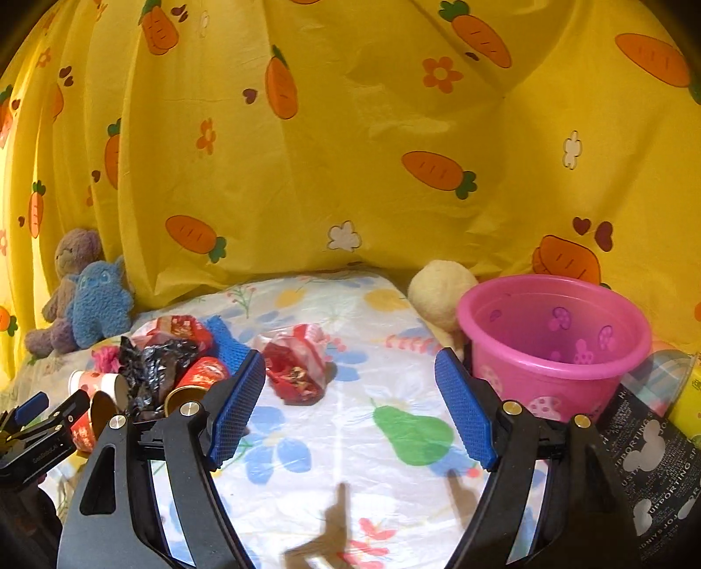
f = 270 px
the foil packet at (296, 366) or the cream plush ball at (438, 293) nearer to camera the foil packet
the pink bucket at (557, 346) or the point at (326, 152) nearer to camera the pink bucket at (557, 346)
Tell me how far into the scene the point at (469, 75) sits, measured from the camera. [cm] ~38.4 centimetres
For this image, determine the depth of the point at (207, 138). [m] ~0.461 metres
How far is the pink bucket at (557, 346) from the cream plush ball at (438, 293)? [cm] ~22.7 centimetres
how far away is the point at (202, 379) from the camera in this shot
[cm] ~21.9 centimetres
